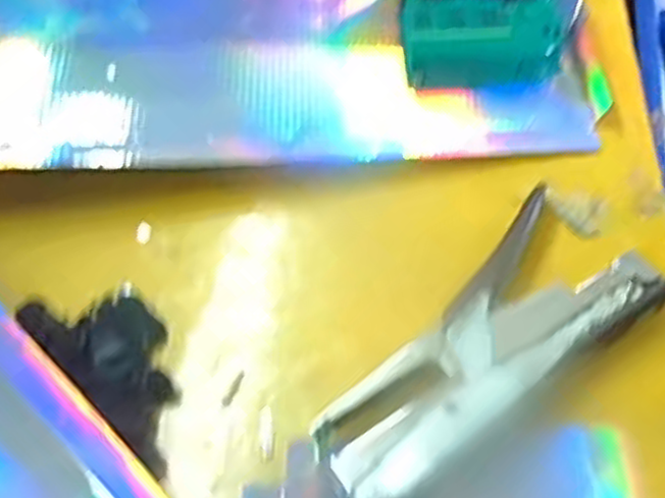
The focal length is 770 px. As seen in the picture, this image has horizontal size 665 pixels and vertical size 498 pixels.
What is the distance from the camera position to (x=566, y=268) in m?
0.386

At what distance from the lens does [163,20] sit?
46.6 cm

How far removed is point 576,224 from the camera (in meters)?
0.408

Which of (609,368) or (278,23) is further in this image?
(278,23)

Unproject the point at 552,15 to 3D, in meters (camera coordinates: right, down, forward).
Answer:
(0.127, -0.135, 0.430)

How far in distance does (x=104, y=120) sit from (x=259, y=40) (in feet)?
0.344

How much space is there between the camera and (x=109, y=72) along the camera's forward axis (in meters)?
0.462

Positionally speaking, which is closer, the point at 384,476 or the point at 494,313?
the point at 384,476

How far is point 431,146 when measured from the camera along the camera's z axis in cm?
43.8

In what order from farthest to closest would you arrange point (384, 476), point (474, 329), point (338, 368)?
point (338, 368) → point (474, 329) → point (384, 476)

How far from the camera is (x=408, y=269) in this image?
0.423 meters

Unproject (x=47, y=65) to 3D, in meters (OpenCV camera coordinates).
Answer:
(-0.169, -0.109, 0.458)

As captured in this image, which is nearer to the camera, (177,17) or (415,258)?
(415,258)

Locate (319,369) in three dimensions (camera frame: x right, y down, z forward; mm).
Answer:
(-6, 61, 400)

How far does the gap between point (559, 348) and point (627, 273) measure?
5.7 cm

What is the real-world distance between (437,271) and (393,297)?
2.8 centimetres

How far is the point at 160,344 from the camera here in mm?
406

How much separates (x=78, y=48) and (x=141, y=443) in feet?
0.784

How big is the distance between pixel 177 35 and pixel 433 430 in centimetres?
28.5

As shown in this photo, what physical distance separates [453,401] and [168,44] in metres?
0.278

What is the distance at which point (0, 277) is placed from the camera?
430 mm

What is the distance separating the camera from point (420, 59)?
0.430m

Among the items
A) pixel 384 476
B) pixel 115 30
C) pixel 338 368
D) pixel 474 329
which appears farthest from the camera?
pixel 115 30
